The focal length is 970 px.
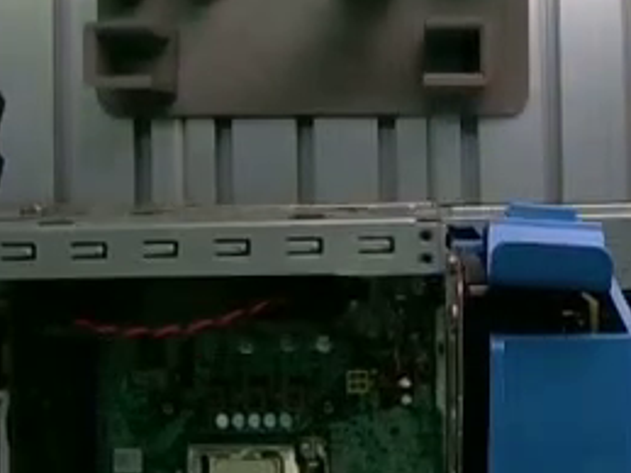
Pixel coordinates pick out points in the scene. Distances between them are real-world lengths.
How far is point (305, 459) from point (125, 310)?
16.6 cm

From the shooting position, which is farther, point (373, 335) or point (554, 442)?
point (373, 335)

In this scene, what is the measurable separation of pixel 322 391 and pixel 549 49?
194 mm

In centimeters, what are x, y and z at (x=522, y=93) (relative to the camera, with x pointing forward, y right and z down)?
(44.9, 9.8, -6.8)

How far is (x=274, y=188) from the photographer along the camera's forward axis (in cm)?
47.3

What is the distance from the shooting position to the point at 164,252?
305mm

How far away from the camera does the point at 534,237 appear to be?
132 mm

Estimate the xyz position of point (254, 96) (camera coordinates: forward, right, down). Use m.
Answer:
(0.466, -0.028, -0.067)

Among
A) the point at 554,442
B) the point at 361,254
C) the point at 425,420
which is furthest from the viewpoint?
the point at 425,420

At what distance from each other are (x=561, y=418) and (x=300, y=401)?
33.4cm

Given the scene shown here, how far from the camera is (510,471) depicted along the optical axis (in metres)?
0.125

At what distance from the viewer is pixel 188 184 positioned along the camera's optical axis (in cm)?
47.9

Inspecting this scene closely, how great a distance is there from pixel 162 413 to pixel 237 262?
0.189 meters

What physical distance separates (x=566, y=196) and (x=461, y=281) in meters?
0.330

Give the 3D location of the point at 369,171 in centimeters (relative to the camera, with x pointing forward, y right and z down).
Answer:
(46.6, 2.6, -3.1)

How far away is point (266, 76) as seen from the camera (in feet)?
1.524

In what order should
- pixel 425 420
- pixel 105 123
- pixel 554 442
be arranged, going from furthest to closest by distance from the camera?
pixel 105 123 > pixel 425 420 > pixel 554 442

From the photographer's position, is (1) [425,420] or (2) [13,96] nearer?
(1) [425,420]

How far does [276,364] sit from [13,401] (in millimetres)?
113

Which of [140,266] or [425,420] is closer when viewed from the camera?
[140,266]

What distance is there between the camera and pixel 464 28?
0.411m

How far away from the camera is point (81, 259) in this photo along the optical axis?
309 mm

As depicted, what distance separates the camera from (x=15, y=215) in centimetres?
38.4
